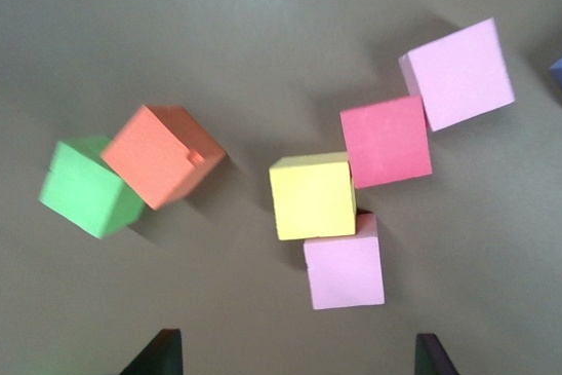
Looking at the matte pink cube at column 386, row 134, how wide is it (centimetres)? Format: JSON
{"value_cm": 6.0}
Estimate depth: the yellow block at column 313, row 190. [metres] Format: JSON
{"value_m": 0.311}
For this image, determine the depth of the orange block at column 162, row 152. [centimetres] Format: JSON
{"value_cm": 31.0}
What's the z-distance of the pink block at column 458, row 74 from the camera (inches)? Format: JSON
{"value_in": 11.0}
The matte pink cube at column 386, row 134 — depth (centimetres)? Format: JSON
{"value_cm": 29.6}
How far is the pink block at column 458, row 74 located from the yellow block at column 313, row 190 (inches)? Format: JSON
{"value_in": 5.3}
